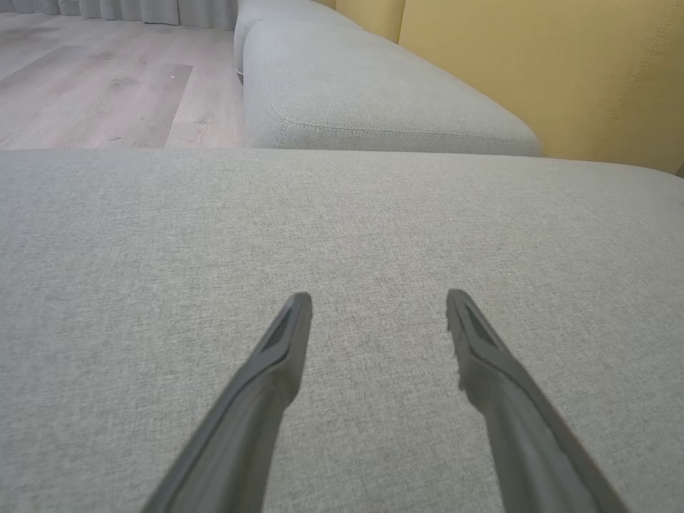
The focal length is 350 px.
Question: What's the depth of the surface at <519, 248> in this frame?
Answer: I'd say 24.8 cm.

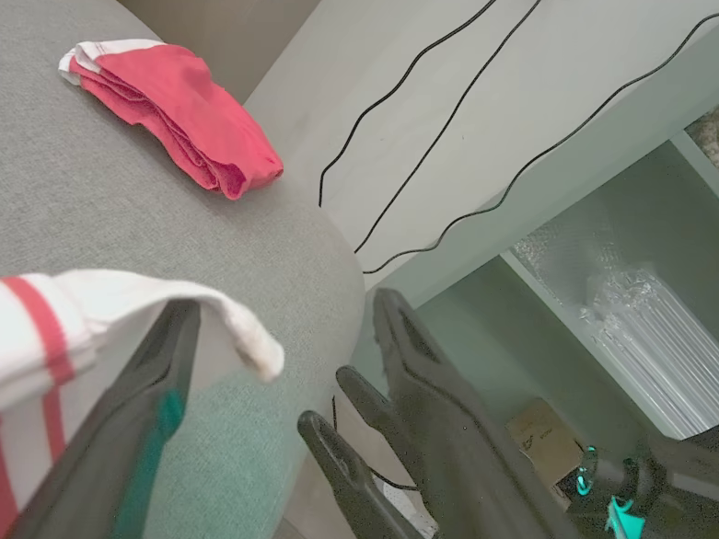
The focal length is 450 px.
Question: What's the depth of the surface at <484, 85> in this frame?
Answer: I'd say 86.0 cm.

